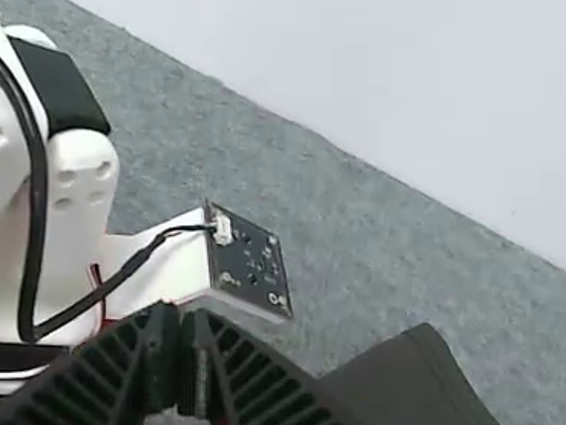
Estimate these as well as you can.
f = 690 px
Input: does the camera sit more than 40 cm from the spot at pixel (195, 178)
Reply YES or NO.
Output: YES
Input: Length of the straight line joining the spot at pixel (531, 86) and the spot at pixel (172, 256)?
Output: around 43.2 cm
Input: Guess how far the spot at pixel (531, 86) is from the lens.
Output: around 57.9 cm
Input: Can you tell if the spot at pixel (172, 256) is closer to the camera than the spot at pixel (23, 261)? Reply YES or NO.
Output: NO
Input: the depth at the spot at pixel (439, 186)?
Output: around 64.7 cm
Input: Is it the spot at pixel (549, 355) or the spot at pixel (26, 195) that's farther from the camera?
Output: the spot at pixel (549, 355)
